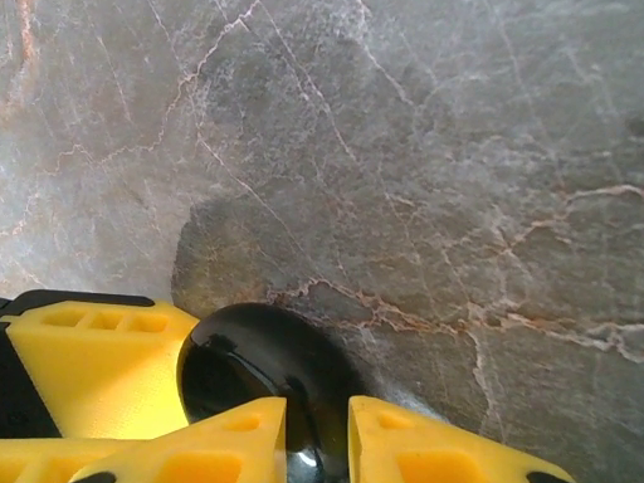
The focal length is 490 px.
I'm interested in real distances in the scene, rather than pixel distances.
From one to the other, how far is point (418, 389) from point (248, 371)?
0.03m

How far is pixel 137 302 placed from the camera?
144 millimetres

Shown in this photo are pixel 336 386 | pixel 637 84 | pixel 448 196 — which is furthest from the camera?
pixel 336 386

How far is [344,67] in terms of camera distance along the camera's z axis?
0.257ft

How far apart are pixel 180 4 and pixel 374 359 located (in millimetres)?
82

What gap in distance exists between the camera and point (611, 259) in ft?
0.20

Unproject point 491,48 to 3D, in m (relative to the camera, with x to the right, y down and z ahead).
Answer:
(0.022, -0.025, 0.063)

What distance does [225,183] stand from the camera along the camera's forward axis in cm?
11.1

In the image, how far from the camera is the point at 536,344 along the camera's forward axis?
7.4 centimetres

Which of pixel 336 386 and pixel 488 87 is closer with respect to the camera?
pixel 488 87

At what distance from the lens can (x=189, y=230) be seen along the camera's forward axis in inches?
5.09

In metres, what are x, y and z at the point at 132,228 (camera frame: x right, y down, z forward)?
(-0.059, -0.004, 0.151)

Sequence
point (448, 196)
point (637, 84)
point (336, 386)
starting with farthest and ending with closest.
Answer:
point (336, 386) > point (448, 196) > point (637, 84)

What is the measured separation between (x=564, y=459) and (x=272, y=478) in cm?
4.7

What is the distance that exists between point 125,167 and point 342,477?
10.0 centimetres

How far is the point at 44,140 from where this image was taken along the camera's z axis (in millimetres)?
172

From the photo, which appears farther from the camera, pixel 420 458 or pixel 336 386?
pixel 336 386

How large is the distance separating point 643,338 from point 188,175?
0.10 meters

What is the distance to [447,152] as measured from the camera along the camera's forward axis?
7.2cm

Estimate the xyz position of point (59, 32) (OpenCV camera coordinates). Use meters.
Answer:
(-0.074, -0.059, 0.136)

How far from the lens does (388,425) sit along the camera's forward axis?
0.263 ft

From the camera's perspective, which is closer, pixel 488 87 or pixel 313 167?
pixel 488 87

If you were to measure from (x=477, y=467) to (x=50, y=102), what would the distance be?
0.16 metres
